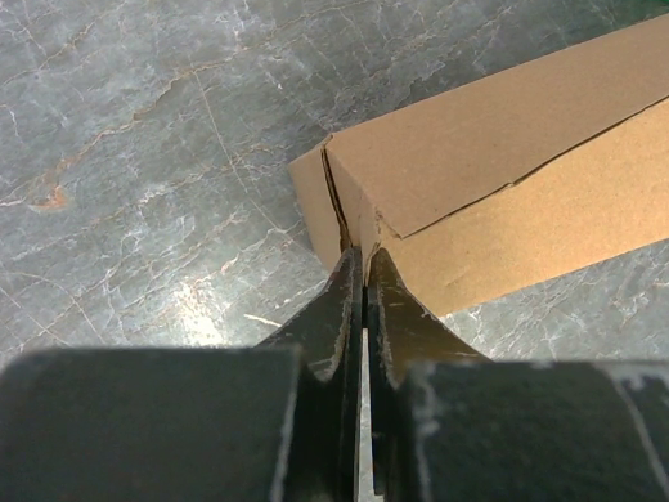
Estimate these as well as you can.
Prompt: Can you say whether moving the gripper left would take it away from the cardboard located at 610,146?
A: No
B: Yes
Response: B

Prompt: Does forward motion of 7 cm put the gripper's fingertips on the near side of the point level with the cardboard located at 610,146?
A: No
B: Yes
Response: A

